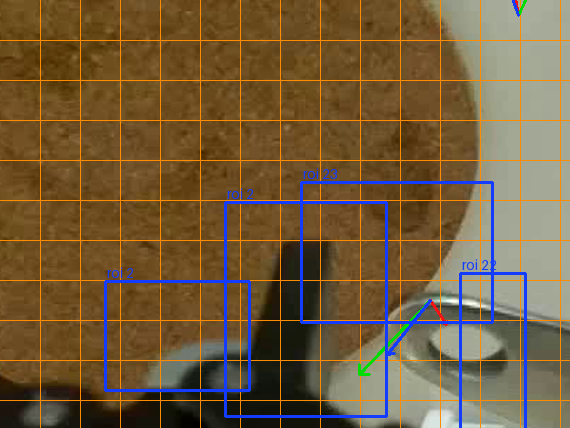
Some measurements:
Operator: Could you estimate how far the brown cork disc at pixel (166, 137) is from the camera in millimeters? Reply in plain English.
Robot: It's about 313 mm away.
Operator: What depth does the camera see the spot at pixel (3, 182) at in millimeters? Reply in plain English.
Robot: Roughly 314 mm.
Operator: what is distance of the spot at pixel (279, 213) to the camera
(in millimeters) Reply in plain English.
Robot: Maybe 333 mm.
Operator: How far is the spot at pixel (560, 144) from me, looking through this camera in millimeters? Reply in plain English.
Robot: 337 mm, roughly.
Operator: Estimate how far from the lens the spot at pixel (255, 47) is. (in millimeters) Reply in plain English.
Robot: That's 300 mm.
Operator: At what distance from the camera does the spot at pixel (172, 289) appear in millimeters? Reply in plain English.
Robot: Estimated at 344 mm.
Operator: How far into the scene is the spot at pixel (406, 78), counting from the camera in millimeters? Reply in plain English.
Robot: Its depth is about 311 mm.
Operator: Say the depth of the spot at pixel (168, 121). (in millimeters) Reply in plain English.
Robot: It's roughly 310 mm from the lens.
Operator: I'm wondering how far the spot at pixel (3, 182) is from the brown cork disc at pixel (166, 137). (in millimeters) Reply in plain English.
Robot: The distance is about 49 mm.
